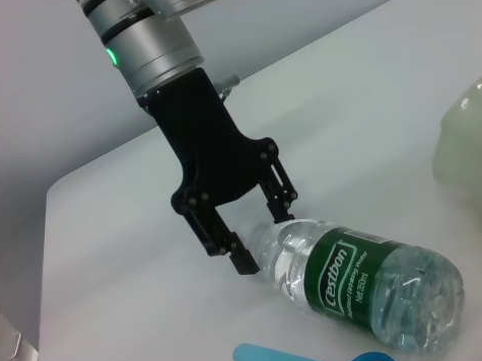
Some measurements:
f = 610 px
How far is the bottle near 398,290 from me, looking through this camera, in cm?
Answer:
33.9cm.
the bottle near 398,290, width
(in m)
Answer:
0.054m.
